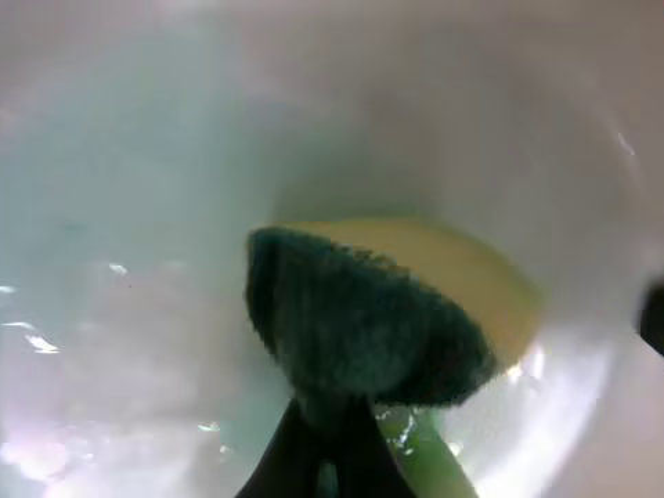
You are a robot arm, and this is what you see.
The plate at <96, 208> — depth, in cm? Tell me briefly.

8.8 cm, roughly.

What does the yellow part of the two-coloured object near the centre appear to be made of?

Sponge foam

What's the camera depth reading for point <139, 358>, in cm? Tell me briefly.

Roughly 9.8 cm from the viewpoint.

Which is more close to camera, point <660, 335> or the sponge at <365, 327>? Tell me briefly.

That's the sponge at <365, 327>.

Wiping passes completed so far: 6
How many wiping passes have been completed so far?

Six wiping passes have been completed so far.

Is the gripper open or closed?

Closed on an object

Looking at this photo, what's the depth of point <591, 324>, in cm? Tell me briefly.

It's roughly 11.6 cm from the lens.

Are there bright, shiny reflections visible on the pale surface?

Yes

